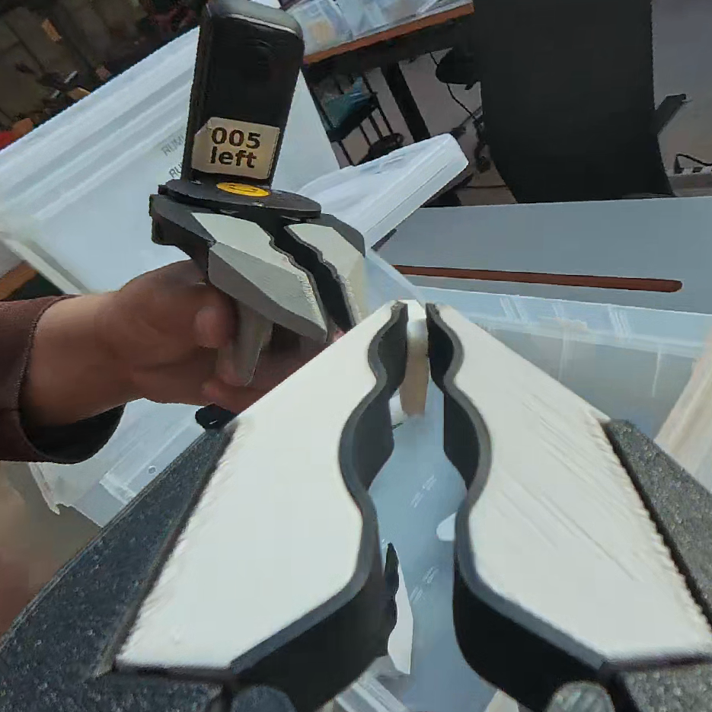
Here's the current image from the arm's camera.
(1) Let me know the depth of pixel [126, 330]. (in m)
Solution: 0.33
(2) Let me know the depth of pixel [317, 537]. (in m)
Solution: 0.08
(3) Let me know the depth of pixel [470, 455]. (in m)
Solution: 0.10
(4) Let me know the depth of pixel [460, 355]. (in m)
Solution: 0.11
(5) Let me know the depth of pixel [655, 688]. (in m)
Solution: 0.06
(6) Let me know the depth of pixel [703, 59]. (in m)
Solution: 2.60
